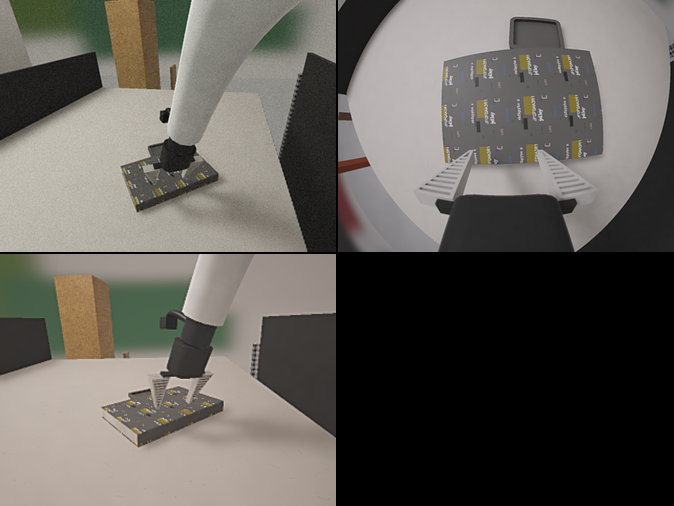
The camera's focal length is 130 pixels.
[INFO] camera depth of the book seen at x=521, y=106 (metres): 0.162
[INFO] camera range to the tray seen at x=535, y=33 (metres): 0.182
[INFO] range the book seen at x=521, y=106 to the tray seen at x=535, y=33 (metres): 0.139
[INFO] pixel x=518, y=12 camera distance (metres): 0.187
